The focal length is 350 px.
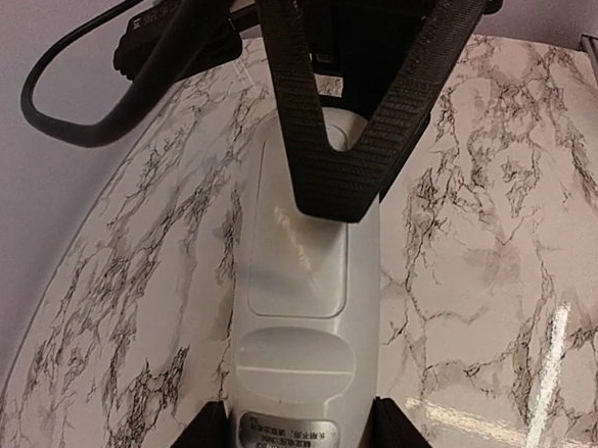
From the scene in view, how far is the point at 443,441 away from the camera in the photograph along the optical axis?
207mm

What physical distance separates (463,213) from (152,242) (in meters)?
0.362

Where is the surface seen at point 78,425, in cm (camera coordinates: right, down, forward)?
(-26.7, 24.0, 30.7)

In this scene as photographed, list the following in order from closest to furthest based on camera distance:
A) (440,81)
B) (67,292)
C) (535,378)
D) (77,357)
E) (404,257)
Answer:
(440,81)
(535,378)
(404,257)
(77,357)
(67,292)

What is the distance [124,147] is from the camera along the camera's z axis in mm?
574

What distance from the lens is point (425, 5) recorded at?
2.82 inches

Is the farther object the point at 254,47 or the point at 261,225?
the point at 254,47

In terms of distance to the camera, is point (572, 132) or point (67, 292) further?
point (67, 292)

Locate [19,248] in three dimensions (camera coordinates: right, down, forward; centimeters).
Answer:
(-44.9, 3.4, 43.0)

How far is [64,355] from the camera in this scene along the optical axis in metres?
0.369

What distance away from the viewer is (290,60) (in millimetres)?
73

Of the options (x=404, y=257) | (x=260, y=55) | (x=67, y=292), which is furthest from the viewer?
(x=260, y=55)

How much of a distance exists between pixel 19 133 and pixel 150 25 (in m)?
0.465

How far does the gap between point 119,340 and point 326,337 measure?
1.187 ft

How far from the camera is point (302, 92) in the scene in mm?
74

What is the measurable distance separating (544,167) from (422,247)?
0.538ft

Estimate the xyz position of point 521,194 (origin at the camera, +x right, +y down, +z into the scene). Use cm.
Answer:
(21.7, -3.1, 28.8)

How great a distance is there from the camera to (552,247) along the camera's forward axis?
0.828 ft

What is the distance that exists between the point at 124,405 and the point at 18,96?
46.7 centimetres

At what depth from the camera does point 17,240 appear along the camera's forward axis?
1.394 ft

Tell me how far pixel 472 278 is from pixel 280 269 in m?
0.236

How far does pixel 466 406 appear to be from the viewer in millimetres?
215
